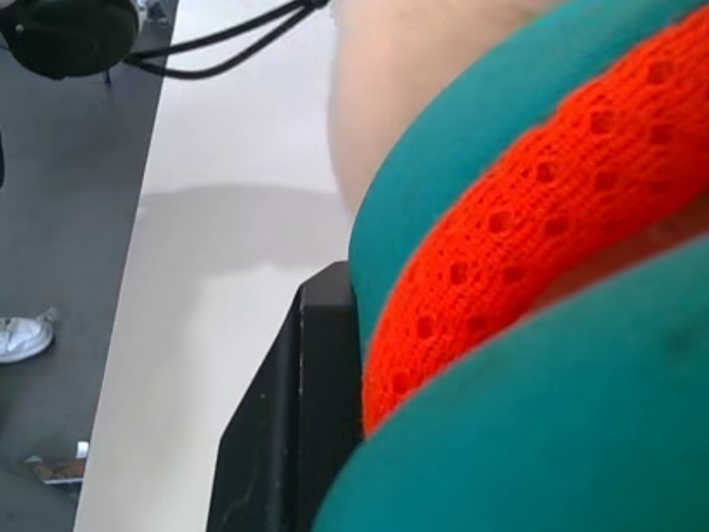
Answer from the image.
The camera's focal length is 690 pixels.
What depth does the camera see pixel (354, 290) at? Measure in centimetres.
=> Around 7.7 cm.
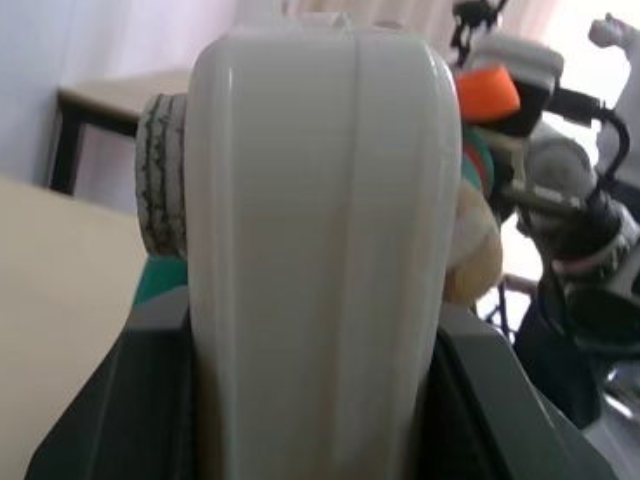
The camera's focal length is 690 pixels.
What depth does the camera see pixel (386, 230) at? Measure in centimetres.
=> Around 7.0 cm.
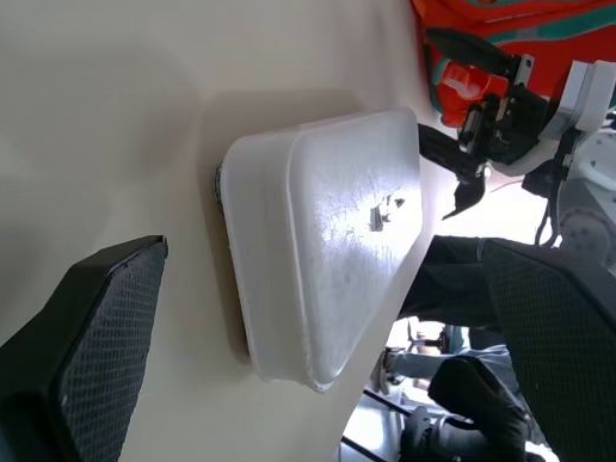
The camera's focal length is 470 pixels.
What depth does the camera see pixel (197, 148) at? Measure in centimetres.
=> Around 13.9 cm.
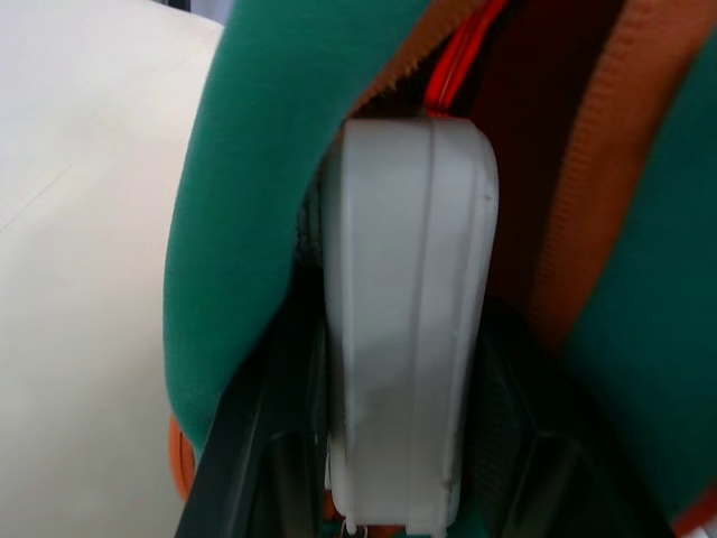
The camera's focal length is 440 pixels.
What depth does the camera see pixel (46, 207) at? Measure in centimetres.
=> Around 27.7 cm.
